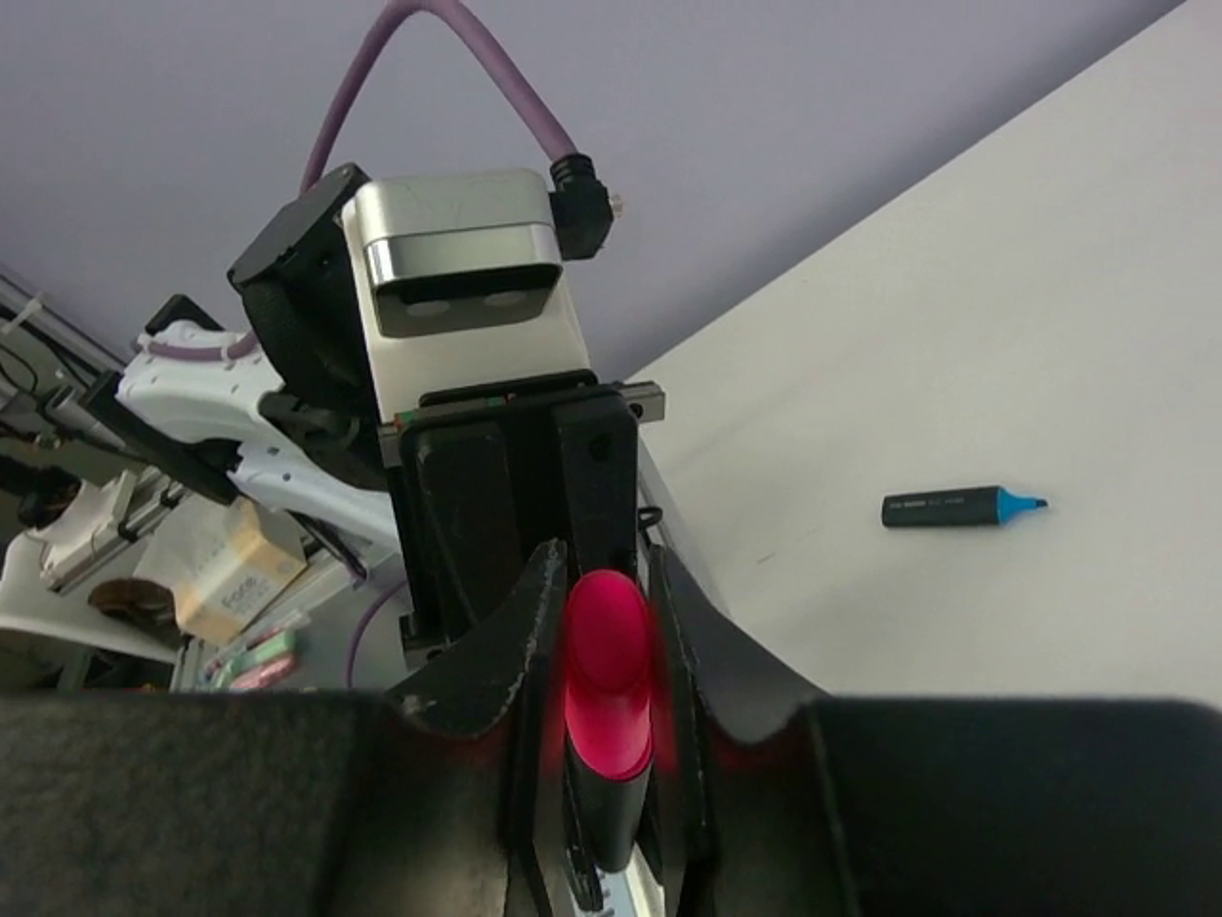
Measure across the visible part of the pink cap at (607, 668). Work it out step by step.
True span ~ 3.6 cm
Opposite edges: (606, 570), (609, 778)
Span in the image = sqrt((609 - 606)**2 + (778 - 570)**2) = 208 px
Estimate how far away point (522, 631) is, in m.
0.099
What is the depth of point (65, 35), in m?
0.510
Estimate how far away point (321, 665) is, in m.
0.739
